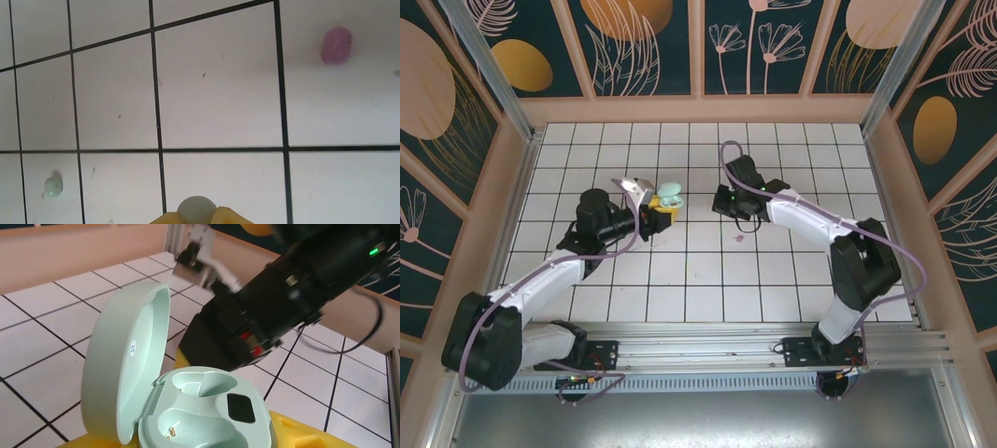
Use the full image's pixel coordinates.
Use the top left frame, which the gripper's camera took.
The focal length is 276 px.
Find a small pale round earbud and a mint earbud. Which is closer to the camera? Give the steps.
Small pale round earbud: at (197, 216), depth ≈ 8.8 cm
Mint earbud: at (53, 186), depth ≈ 28.0 cm
Compare the depths: 8.8 < 28.0
Answer: small pale round earbud
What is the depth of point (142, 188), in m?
0.239
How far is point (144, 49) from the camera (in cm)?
23.1
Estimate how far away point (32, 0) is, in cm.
29.9
